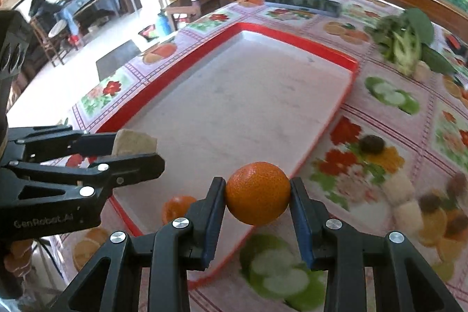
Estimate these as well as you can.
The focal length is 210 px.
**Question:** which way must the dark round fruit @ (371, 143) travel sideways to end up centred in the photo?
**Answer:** left

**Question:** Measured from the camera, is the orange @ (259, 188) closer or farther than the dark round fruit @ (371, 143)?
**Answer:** closer

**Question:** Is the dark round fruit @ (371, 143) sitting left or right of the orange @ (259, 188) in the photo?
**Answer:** right

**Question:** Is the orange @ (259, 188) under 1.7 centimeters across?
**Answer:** no

